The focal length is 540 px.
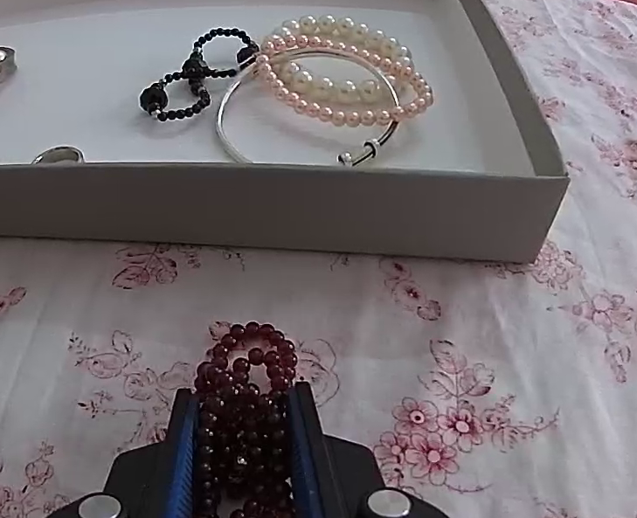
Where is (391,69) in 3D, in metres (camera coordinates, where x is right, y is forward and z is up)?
(0.031, 0.211, 0.077)

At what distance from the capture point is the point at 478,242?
0.499ft

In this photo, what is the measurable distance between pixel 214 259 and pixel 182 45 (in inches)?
5.44

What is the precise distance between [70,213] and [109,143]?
0.178 ft

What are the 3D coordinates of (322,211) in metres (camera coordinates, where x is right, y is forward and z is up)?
(0.001, 0.145, 0.013)

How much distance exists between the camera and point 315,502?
8.0 cm

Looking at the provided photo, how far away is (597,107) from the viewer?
0.23m

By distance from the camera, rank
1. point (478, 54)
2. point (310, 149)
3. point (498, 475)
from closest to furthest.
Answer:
point (498, 475)
point (310, 149)
point (478, 54)

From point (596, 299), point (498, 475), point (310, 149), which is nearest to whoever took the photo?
point (498, 475)

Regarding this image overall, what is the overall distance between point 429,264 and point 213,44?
15.8 centimetres

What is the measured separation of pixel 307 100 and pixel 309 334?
108 millimetres

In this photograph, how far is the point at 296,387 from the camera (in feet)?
0.37

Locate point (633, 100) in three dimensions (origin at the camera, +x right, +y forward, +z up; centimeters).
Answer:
(16.4, 23.4, 8.0)

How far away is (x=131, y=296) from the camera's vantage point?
14.9cm

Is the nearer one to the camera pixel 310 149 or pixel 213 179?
pixel 213 179

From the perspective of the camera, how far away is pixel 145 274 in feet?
0.51

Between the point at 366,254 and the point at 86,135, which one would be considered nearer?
the point at 366,254

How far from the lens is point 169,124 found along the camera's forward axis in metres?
0.20

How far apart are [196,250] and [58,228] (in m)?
0.04

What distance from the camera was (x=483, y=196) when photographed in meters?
0.14

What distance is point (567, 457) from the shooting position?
0.12m

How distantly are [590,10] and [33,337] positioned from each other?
0.38 m
